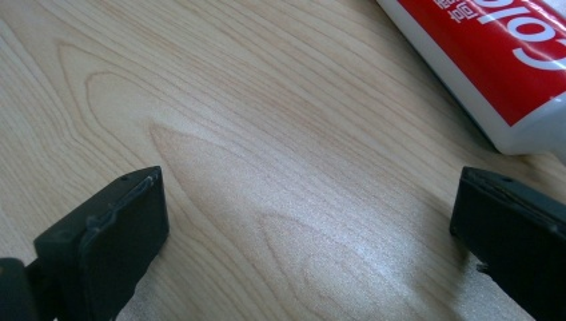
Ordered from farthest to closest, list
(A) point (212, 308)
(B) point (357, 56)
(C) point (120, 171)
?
(B) point (357, 56)
(C) point (120, 171)
(A) point (212, 308)

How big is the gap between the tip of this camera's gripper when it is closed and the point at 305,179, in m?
0.008

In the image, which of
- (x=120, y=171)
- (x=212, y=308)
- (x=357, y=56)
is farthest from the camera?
(x=357, y=56)

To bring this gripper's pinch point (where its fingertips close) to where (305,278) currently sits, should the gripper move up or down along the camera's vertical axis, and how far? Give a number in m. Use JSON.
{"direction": "down", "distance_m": 0.030}

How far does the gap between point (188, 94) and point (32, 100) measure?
66 millimetres

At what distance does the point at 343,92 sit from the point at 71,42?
0.130 metres

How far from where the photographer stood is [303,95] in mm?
121

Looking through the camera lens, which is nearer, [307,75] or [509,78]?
[509,78]

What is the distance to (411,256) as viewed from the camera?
0.304 feet

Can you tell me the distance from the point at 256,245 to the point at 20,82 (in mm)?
126

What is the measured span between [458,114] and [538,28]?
0.037 m

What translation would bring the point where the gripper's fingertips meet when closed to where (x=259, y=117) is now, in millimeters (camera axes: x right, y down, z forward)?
(-18, -24, 4)

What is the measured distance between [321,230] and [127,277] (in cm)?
5.7

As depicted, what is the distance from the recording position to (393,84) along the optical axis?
0.124m

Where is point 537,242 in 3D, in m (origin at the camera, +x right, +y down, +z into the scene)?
(0.052, 0.017, 0.059)

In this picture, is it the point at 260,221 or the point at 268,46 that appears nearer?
the point at 260,221

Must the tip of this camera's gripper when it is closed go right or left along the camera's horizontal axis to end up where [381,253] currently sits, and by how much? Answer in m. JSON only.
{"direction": "right", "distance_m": 0.023}

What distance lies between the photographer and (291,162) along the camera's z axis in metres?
0.108

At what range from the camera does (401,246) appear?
0.308ft

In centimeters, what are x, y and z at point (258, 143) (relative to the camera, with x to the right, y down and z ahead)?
(-0.9, -0.6, 11.1)

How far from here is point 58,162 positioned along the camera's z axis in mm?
108

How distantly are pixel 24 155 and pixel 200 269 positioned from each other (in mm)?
83

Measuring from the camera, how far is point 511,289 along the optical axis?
0.218 ft

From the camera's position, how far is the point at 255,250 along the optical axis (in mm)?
94

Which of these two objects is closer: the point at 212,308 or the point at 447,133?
the point at 212,308

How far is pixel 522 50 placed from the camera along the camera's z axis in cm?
8.7

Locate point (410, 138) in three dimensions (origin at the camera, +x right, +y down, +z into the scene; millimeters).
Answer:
(50, -8, 112)
